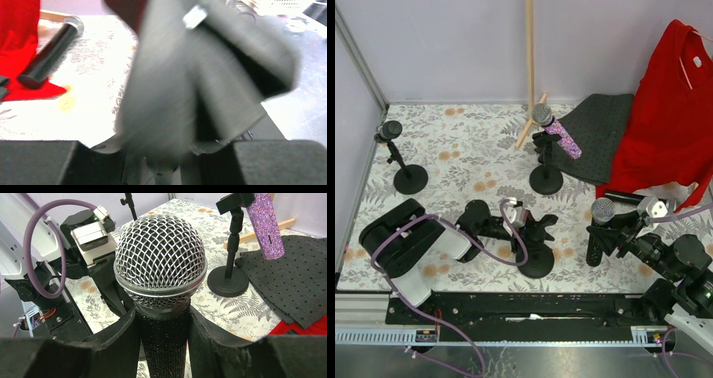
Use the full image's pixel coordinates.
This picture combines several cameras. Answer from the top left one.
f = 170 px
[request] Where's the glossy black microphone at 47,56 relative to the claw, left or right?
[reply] left
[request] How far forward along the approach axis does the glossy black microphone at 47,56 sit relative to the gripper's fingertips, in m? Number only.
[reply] 0.183
